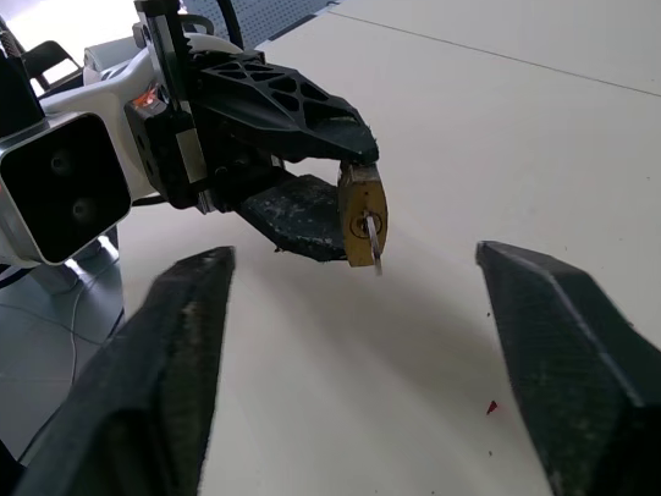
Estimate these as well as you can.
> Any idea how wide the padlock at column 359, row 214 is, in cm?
About 1.1cm
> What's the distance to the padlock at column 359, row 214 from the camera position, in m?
About 0.119m
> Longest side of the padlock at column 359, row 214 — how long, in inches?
About 1.0in
